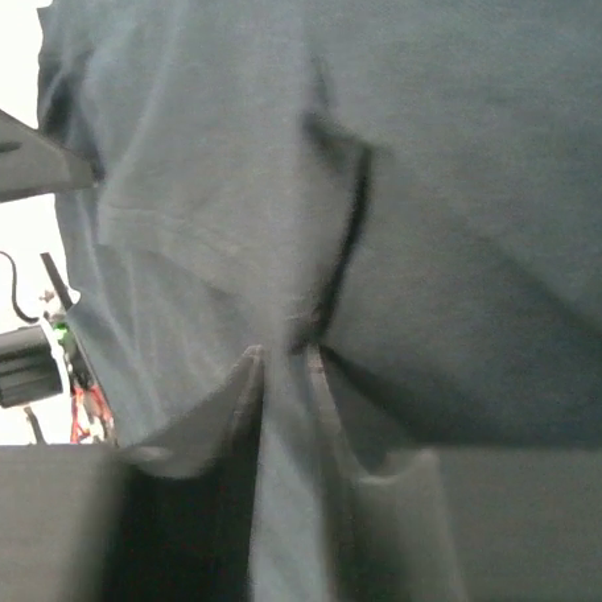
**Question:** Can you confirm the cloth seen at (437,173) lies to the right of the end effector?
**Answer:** Yes.

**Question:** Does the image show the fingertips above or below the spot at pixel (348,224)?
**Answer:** Below.

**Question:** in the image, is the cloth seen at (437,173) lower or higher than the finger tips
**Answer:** Higher.

